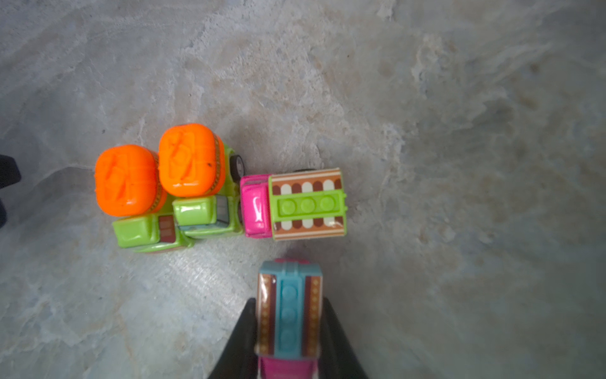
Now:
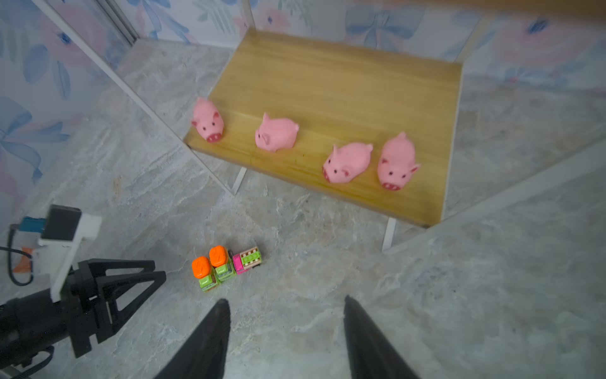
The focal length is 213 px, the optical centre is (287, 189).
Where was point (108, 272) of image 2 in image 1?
out of view
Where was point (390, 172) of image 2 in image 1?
out of view
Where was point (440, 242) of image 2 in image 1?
out of view
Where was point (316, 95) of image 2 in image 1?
out of view
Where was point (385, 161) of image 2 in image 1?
out of view
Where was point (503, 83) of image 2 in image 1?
out of view
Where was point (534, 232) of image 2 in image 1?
out of view
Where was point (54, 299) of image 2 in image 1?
out of view
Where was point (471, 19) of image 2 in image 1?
out of view
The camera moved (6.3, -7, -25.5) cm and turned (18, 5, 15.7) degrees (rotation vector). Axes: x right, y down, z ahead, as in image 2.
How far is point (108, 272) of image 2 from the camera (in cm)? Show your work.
In image 1: out of view, so can't triangulate
Depth by eye ≈ 37.7 cm
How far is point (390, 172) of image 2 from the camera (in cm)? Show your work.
In image 1: out of view, so can't triangulate
Depth by eye ≈ 19.6 cm
